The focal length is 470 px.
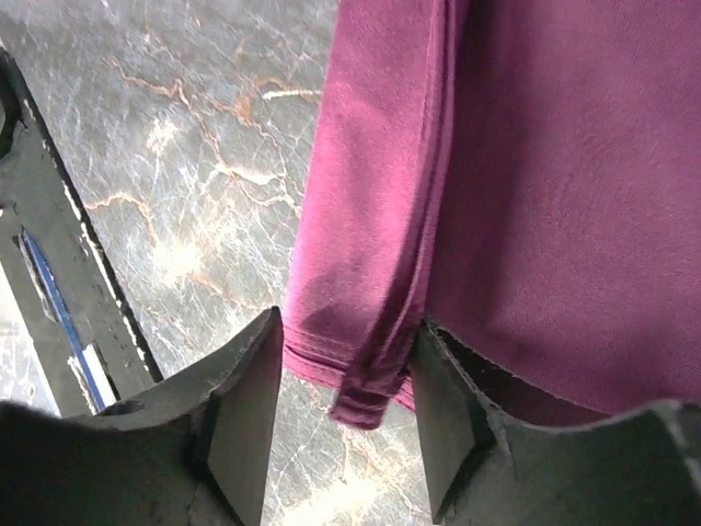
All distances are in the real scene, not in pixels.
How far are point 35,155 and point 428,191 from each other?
29.1cm

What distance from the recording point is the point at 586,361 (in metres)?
0.131

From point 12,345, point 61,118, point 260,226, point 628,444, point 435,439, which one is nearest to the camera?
point 628,444

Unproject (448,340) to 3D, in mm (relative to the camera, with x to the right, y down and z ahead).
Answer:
(23, 18, 113)

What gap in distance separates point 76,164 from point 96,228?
0.139 feet

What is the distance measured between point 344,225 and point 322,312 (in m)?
0.028

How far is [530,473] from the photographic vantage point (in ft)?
0.169

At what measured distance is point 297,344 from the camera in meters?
0.151

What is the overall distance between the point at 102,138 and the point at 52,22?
0.087 m

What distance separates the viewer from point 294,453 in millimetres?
201

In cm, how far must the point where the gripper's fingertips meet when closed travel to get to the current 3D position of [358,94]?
7.1

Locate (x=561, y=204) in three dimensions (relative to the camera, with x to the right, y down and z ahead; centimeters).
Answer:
(5.8, -1.6, 13.0)

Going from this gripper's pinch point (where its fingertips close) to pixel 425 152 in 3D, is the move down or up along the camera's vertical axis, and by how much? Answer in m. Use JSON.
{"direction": "up", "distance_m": 0.049}

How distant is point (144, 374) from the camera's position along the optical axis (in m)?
0.262

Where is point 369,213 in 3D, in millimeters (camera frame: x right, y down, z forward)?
(6, -15, 146)

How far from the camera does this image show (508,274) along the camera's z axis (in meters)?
0.140

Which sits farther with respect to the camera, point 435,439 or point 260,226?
point 260,226

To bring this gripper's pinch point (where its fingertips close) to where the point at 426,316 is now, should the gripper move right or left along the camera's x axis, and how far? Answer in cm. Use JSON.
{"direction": "right", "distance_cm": 2.5}

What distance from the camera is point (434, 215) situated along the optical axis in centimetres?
13.8

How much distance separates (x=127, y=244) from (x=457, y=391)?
0.227 meters

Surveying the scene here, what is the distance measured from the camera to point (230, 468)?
0.083 meters

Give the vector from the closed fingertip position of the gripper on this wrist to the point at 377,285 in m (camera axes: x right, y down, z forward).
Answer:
(0.010, -0.011, -0.008)

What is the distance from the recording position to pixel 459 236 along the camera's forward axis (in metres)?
0.147

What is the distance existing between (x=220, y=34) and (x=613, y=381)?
0.640 feet

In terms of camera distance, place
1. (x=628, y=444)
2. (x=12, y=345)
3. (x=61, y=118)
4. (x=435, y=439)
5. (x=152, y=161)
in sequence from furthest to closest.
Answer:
(x=12, y=345)
(x=61, y=118)
(x=152, y=161)
(x=435, y=439)
(x=628, y=444)

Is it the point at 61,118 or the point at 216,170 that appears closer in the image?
the point at 216,170

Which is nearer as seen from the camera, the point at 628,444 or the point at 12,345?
the point at 628,444
